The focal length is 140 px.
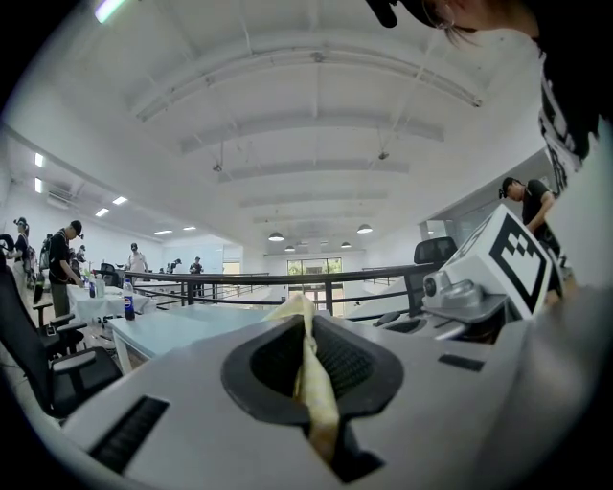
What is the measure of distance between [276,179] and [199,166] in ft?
6.704

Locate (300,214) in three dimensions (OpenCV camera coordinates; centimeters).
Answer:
(-22.1, -118.4, 557.2)

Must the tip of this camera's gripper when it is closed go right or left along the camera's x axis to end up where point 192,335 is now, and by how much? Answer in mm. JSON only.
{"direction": "left", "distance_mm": 542}

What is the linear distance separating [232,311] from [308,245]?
17.520 ft

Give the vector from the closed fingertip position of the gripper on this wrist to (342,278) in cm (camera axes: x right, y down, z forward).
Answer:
(29.5, 23.1, 104.2)

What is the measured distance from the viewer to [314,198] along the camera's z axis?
15.444 ft

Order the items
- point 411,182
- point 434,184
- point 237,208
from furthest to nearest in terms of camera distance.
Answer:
1. point 237,208
2. point 411,182
3. point 434,184

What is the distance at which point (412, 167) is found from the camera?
3.223 m

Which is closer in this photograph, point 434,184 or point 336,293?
point 434,184

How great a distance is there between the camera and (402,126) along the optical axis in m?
1.948

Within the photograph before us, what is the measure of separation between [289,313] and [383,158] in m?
2.904

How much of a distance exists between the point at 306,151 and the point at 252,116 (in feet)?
4.657

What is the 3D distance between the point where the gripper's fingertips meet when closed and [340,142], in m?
3.535

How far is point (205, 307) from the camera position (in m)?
1.030

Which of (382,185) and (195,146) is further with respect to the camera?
(382,185)

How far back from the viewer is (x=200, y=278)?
1.234 m

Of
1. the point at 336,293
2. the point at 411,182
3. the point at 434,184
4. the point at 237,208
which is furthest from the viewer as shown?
the point at 336,293

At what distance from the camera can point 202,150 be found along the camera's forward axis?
7.792ft

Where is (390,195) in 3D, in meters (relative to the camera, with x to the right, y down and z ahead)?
(3.097, -1.807, 4.680)

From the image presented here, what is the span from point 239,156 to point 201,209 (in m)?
1.715

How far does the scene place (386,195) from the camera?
4.692 metres

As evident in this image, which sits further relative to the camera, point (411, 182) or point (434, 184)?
point (411, 182)

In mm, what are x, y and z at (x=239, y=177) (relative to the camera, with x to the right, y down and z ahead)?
(-1804, -1848, 3522)

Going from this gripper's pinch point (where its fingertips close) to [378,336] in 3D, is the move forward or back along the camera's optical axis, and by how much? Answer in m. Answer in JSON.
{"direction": "back", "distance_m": 0.050}

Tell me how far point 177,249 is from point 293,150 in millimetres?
5789

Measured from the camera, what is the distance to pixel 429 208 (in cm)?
298.1

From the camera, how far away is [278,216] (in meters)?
5.521
